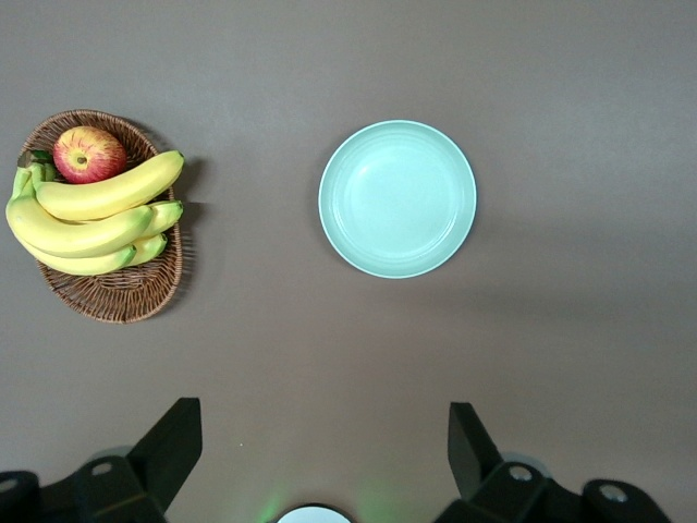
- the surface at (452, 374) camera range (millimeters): 619
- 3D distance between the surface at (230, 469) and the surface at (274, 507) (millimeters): 99
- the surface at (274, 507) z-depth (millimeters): 686
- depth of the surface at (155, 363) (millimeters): 633
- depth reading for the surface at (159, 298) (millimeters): 580
